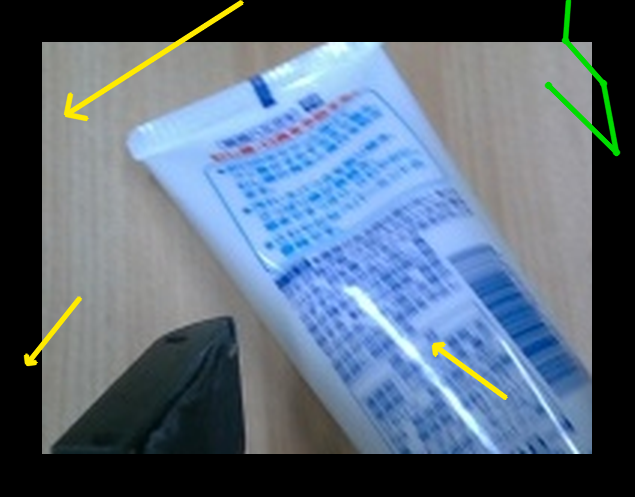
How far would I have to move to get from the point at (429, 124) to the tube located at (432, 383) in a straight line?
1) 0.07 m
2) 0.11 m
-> 1)
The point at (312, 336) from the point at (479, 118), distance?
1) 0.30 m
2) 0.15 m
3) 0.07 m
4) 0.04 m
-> 3)
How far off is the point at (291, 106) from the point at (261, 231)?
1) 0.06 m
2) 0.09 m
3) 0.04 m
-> 3)
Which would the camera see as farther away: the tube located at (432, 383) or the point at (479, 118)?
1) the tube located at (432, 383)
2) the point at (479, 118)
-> 2)
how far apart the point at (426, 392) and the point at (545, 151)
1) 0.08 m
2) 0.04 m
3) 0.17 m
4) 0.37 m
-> 1)
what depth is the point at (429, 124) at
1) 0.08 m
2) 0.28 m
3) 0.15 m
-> 3)
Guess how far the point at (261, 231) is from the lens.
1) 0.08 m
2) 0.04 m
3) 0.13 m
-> 3)
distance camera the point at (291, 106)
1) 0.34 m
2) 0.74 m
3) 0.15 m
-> 3)
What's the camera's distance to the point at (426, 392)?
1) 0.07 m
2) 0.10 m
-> 2)
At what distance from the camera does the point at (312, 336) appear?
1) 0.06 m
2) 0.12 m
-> 2)
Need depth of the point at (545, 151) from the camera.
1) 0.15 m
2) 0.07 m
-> 1)
